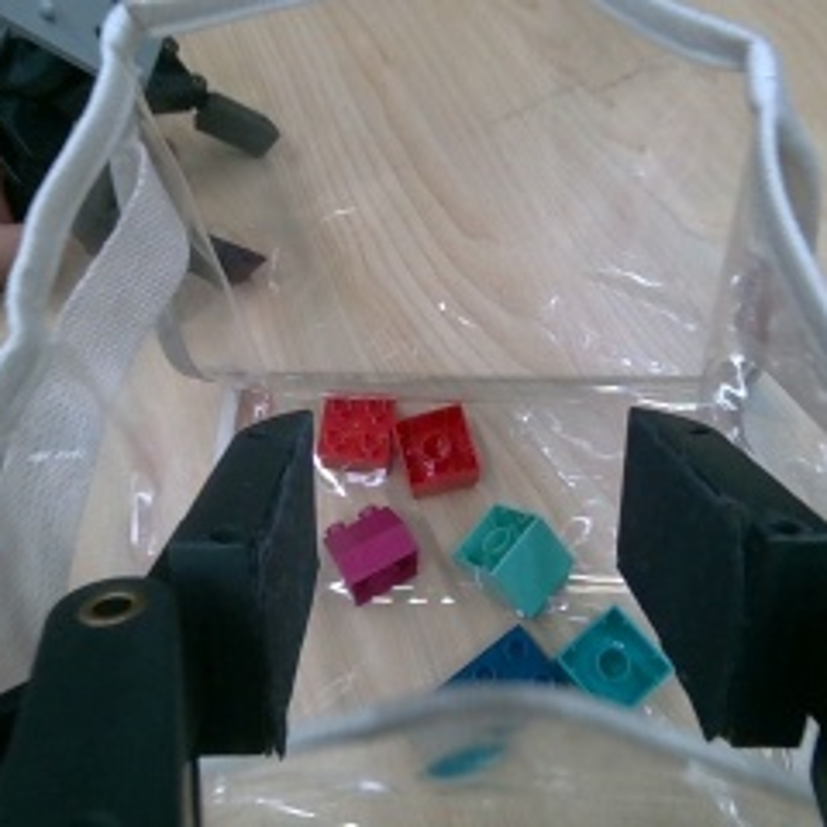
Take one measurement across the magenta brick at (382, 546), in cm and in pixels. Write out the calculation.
Actual span: about 3.0 cm
Edge pixels: (340, 568), (408, 534)
Span in pixels = sqrt((408 - 340)^2 + (568 - 534)^2) = 76 px
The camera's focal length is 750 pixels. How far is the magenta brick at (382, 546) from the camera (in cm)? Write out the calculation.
Depth = focal length * actual span / span in pixels = 750 * 3.0 / 76 = 29.6 cm
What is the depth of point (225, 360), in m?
0.369
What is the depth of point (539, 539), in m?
0.296
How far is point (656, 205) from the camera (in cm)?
38.2
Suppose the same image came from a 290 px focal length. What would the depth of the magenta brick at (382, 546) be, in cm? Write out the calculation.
Depth = focal length * actual span / span in pixels = 290 * 3.0 / 76 = 11.4 cm
